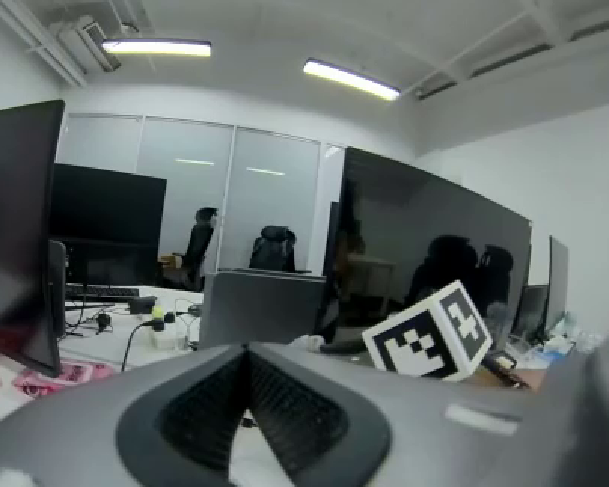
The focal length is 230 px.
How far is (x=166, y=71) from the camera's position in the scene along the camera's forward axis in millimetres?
2150

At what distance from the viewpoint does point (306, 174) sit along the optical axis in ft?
9.701

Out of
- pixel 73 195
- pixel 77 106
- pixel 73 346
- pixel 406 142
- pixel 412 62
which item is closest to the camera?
pixel 73 346

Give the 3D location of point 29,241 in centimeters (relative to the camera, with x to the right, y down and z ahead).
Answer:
(-29.8, 0.2, 13.4)

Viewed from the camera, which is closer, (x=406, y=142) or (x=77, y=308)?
(x=77, y=308)

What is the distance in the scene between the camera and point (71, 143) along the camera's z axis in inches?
69.38

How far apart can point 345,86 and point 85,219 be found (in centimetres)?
368.9

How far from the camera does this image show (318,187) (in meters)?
3.032

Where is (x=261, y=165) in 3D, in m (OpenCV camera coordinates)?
(-0.508, -0.989, 2.726)

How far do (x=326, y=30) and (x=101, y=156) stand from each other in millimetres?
3296

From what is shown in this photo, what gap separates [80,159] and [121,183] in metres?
2.708

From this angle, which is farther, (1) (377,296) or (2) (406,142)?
(2) (406,142)

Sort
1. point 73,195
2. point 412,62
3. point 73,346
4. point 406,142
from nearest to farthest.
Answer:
point 73,346 < point 73,195 < point 412,62 < point 406,142

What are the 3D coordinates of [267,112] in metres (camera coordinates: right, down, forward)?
(-0.407, -1.714, 2.693)

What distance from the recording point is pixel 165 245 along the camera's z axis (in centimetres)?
236.7

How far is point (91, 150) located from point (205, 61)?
1.950 m

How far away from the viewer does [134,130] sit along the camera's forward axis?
2094 mm

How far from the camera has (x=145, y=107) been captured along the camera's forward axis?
83.06 inches

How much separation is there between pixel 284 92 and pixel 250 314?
125.29 inches

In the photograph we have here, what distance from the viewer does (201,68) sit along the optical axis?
2312 mm

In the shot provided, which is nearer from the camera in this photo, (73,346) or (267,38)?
(73,346)

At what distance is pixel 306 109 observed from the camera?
288.4 cm

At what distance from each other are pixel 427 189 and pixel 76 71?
368.5 centimetres
